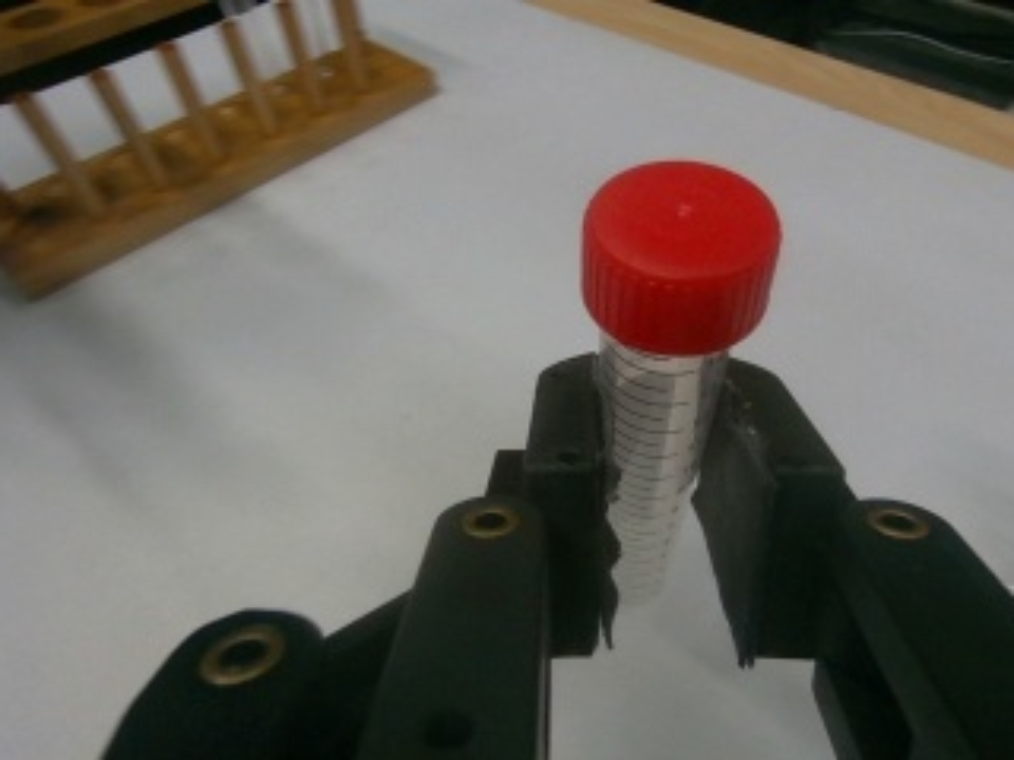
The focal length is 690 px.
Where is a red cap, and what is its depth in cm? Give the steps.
Location: (682, 235)
Edges: (584, 258), (774, 258)
Apparent size = 774 - 584 = 190 px
Physical size ≈ 1.7 cm
Depth = focal length · physical size / apparent size = 690 · 1.7 / 190 = 6.2 cm
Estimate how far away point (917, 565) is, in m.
0.064
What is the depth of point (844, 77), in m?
0.457
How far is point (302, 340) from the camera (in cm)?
28.8
